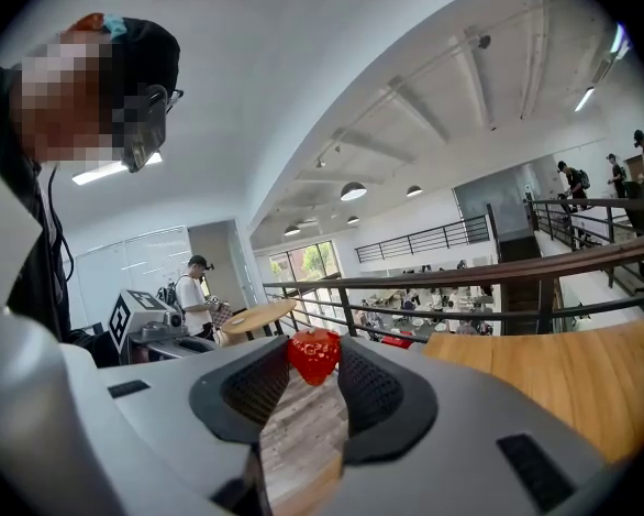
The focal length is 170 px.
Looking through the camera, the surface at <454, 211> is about 151 in away.
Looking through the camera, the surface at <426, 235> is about 178 in away.
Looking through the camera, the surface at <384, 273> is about 237 in away.
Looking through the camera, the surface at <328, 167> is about 134 in away.
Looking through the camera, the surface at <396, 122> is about 100 in away.
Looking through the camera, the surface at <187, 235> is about 76 in away.
